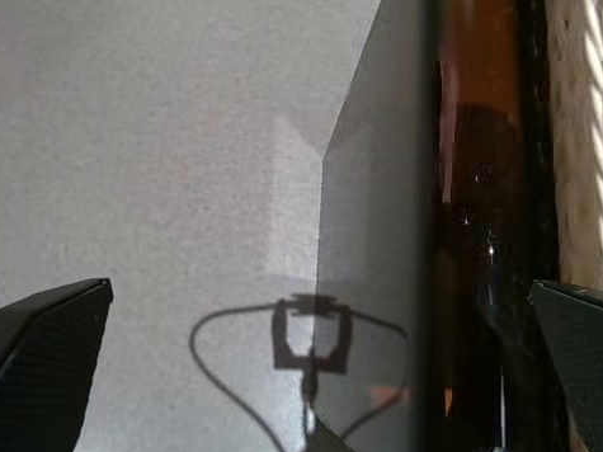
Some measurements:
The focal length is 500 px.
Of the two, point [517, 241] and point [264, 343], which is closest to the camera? point [517, 241]
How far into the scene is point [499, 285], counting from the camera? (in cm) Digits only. 17.1
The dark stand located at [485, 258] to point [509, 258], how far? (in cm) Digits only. 0.8
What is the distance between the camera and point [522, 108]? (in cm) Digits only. 18.2
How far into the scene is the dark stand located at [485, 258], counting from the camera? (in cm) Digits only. 17.5
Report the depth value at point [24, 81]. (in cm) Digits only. 64.2
